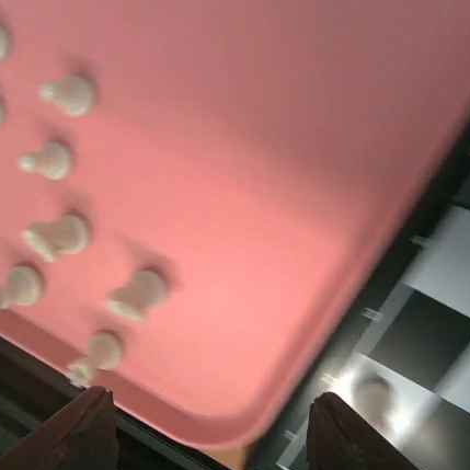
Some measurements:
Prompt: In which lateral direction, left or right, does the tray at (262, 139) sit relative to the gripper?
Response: Right.

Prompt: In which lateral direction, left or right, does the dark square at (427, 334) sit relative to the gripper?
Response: Right.

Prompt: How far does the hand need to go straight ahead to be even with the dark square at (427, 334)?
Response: 5.8 cm.

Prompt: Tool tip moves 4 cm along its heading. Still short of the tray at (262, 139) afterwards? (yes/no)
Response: Yes.

